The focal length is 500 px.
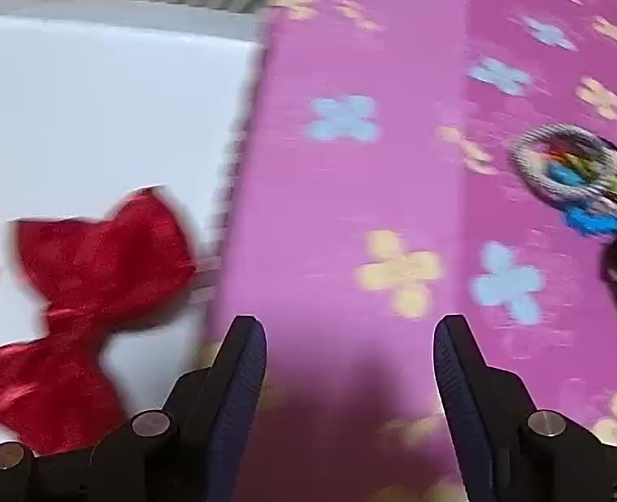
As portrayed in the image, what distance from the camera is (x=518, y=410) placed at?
82 mm

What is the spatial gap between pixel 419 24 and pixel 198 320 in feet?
0.792

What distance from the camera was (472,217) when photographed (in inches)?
9.18

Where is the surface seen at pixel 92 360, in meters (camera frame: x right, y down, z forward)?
(-0.076, 0.039, 0.162)

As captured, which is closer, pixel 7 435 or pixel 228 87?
pixel 7 435

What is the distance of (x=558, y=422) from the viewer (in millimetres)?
75

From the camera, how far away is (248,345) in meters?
0.111

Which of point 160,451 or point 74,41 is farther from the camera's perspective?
point 74,41

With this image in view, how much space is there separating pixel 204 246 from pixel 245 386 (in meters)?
0.109

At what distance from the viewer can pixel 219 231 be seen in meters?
0.205

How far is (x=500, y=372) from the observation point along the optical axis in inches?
3.72

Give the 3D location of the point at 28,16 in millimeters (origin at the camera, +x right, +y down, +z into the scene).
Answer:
(-176, -137, 247)

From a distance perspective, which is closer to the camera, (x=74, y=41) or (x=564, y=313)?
(x=564, y=313)

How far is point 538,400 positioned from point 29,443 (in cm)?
19.8

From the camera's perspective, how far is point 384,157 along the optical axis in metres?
0.242

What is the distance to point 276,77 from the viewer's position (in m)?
0.258

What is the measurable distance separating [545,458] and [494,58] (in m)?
0.295
